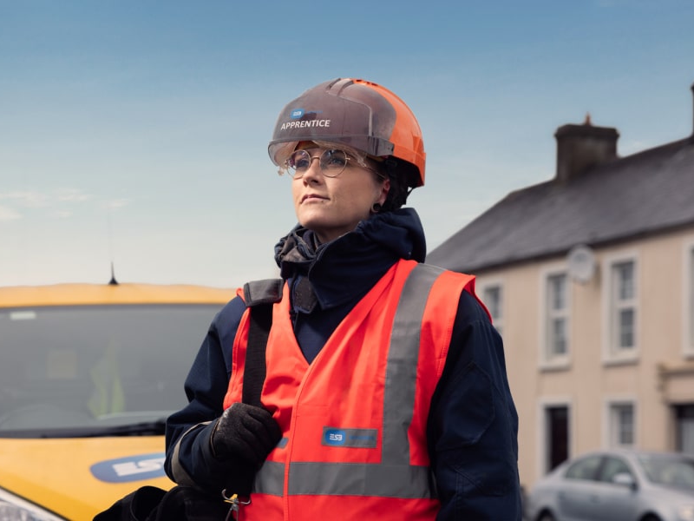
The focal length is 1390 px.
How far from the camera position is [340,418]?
2.89m

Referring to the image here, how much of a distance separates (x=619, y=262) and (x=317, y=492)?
93.5ft

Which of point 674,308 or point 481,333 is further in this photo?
point 674,308

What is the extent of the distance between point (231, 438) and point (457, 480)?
49 centimetres

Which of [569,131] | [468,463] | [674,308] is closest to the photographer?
[468,463]

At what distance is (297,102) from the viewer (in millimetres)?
3204

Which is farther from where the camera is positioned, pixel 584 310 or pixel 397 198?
pixel 584 310

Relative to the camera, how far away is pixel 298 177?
124 inches

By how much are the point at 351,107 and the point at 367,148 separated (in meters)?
0.10

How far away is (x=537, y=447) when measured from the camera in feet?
111

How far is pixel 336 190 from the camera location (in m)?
3.11

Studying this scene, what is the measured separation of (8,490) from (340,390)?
2.16 meters

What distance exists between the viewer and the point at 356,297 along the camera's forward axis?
3.05 metres

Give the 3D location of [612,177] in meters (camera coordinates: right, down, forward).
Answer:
(6.74, -2.11, 35.42)

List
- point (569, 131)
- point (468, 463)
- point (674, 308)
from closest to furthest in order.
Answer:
point (468, 463), point (674, 308), point (569, 131)

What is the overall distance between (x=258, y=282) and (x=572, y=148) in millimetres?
35413

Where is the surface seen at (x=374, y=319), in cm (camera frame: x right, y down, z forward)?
(6, 13, 298)

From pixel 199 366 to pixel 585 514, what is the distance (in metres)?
17.0

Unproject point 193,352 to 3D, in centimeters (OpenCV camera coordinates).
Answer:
(-63, 38, 576)

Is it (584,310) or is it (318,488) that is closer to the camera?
(318,488)

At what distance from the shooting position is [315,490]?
2.88m

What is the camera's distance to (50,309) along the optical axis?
5.86 m

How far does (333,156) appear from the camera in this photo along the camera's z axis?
3.14m
